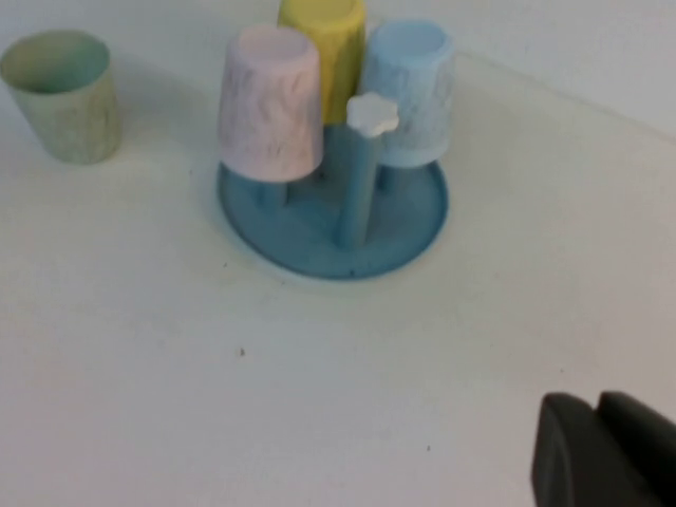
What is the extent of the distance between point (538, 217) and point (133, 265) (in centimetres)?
32.6

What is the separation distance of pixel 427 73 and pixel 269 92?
4.12 inches

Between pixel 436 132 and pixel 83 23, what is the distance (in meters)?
0.400

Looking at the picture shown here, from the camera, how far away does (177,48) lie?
0.631 m

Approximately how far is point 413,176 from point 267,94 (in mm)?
184

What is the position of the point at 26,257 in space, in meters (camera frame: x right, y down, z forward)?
(-0.224, -0.010, 0.469)

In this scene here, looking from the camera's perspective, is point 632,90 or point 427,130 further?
point 632,90

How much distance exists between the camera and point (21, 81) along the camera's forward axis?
489 millimetres

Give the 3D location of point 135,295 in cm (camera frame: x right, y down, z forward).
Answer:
(-14.1, 1.8, 45.8)

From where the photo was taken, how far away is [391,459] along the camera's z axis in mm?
407

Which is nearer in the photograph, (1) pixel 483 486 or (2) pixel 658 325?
(1) pixel 483 486

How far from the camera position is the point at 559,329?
0.471 meters

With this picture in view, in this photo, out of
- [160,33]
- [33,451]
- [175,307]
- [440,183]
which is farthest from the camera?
[160,33]

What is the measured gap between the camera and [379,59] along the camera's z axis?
42.0 centimetres

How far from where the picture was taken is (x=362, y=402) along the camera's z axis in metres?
0.426

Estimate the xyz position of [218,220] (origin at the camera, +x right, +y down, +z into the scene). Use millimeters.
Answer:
(-90, -40, 501)

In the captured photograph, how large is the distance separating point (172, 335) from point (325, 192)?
172mm

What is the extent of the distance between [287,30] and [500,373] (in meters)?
0.273

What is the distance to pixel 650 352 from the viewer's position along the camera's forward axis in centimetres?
46.7

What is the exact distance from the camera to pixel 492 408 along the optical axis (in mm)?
432

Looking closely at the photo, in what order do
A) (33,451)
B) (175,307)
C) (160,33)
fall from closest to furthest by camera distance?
(33,451) → (175,307) → (160,33)

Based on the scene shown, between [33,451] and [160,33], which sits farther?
[160,33]

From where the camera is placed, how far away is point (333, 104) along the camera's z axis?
48.1cm
